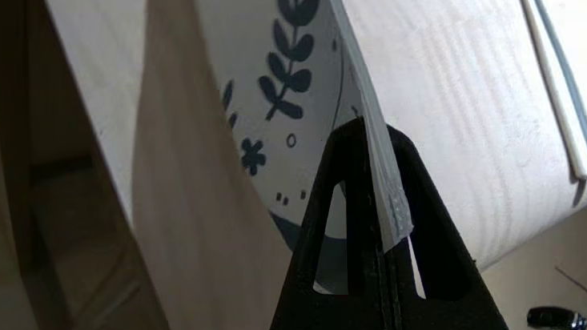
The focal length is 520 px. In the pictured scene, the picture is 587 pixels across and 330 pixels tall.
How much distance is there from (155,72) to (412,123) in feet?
0.38

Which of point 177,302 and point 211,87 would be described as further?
point 211,87

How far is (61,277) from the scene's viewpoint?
2.898ft

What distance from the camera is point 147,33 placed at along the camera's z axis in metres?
0.21

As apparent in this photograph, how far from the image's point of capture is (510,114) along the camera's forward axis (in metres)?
0.27

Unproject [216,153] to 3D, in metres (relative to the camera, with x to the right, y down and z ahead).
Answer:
(-0.030, -0.005, 0.210)

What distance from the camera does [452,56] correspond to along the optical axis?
26.8 centimetres

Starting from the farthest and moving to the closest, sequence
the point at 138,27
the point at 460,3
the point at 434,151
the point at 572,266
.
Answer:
the point at 572,266, the point at 460,3, the point at 434,151, the point at 138,27

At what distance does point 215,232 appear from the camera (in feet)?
0.66

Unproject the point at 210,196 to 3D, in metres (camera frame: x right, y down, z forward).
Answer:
(-0.031, 0.012, 0.203)

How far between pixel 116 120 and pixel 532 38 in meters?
0.24

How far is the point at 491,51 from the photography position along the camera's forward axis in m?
0.28

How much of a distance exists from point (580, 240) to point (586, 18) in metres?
1.20

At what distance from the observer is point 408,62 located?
0.828 ft

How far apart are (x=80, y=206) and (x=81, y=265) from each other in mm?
105

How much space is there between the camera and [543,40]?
0.998 feet

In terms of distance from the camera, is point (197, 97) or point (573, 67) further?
point (573, 67)

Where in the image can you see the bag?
(257, 19)
